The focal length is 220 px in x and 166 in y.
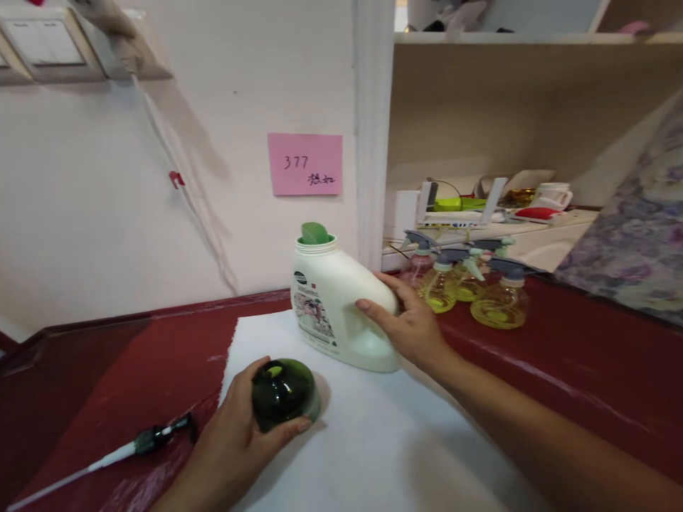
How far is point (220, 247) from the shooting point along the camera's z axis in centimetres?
46.5

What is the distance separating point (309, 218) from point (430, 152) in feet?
2.49

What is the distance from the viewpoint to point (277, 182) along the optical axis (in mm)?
423

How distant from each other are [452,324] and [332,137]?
51.9 centimetres

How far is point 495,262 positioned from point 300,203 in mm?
382

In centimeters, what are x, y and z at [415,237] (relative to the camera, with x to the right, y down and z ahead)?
(16.0, -5.5, 51.3)

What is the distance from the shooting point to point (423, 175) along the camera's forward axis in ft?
3.16

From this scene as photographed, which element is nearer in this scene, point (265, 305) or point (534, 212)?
point (265, 305)

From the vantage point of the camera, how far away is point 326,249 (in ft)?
0.96

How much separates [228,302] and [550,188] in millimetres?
1097

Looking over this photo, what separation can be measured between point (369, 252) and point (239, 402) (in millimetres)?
453

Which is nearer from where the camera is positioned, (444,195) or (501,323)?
(501,323)

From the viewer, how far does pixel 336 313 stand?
12.22 inches

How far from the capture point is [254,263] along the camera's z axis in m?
0.52

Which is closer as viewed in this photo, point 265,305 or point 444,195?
point 265,305

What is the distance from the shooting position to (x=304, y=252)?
0.952ft

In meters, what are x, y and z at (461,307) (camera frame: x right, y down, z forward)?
(0.242, 0.138, 0.492)

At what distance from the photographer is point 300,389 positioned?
263 millimetres

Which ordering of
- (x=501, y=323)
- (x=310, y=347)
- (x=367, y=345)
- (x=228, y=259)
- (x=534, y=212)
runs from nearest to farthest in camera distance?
(x=367, y=345) → (x=310, y=347) → (x=501, y=323) → (x=228, y=259) → (x=534, y=212)

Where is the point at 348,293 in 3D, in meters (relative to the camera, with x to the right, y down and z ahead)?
(0.008, 0.064, 0.293)

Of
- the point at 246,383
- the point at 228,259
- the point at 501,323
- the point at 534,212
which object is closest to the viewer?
the point at 246,383

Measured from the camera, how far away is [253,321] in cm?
47.3

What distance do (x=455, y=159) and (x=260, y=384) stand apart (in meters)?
1.15
